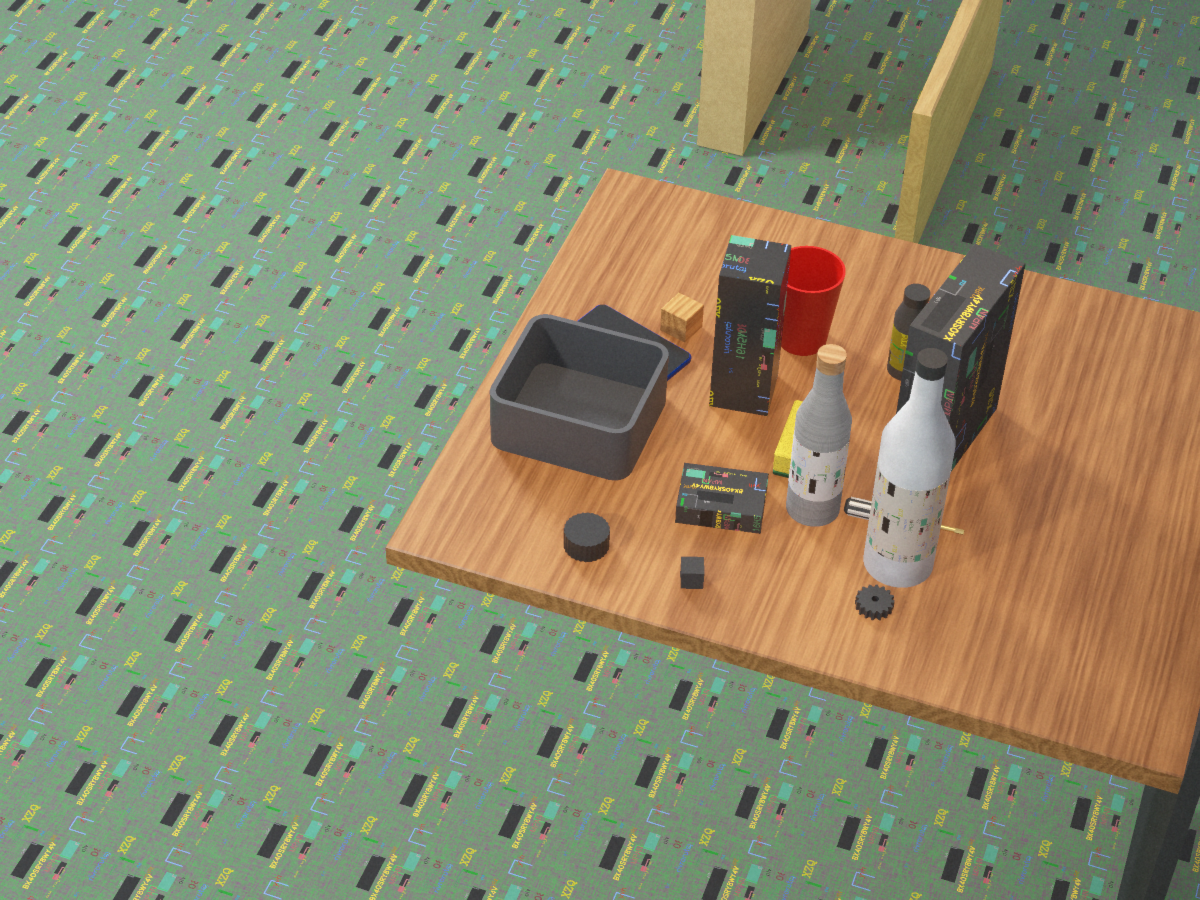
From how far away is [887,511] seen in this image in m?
2.43

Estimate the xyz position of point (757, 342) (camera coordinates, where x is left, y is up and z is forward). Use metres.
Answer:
(-0.176, 0.120, 2.606)

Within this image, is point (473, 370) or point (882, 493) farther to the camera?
point (473, 370)

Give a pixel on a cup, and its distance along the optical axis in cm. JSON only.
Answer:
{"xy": [811, 298], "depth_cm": 267.7}

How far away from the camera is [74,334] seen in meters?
4.11

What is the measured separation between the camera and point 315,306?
4.17 metres

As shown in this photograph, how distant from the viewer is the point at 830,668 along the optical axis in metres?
2.42

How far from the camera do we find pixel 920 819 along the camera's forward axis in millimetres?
3408

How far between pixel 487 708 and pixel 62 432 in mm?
938

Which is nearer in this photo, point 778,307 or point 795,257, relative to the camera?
point 778,307

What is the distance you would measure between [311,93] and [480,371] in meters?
0.88

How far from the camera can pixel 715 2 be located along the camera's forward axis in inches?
168.55

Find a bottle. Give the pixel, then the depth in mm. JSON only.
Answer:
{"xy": [911, 481], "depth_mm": 2387}

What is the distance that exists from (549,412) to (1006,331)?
1.693 ft

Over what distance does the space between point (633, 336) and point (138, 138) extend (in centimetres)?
211.6

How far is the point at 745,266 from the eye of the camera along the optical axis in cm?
256.1

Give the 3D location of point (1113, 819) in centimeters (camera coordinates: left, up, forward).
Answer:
(-75.3, -54.2, 341.6)

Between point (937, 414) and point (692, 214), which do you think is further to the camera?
point (692, 214)

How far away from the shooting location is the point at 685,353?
107.99 inches
